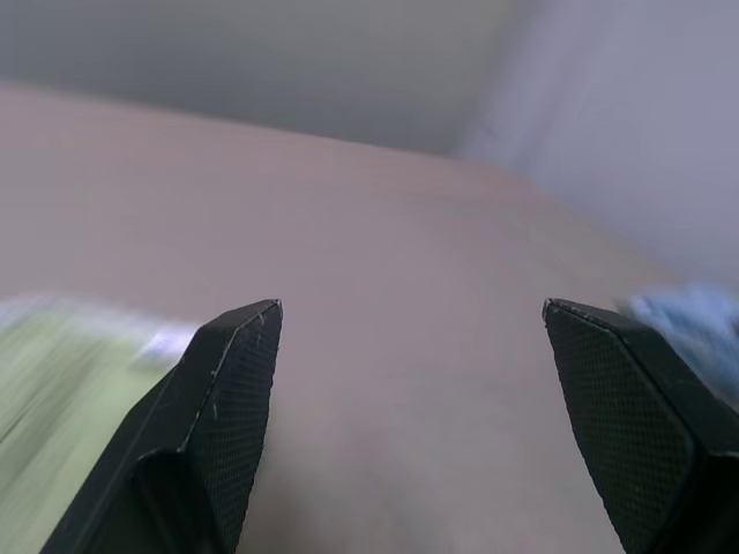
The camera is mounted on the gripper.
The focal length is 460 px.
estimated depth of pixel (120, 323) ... 27 centimeters
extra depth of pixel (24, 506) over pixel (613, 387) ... 10 centimeters
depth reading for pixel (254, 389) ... 8 centimeters
